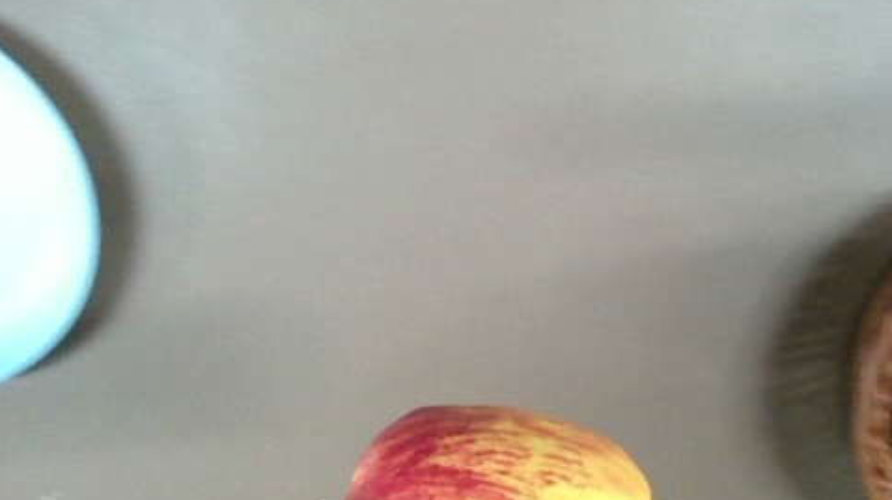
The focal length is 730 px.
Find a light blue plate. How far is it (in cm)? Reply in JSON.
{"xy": [17, 202], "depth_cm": 36.7}
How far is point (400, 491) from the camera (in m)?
0.125
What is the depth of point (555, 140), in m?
0.393
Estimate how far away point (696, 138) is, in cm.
40.1
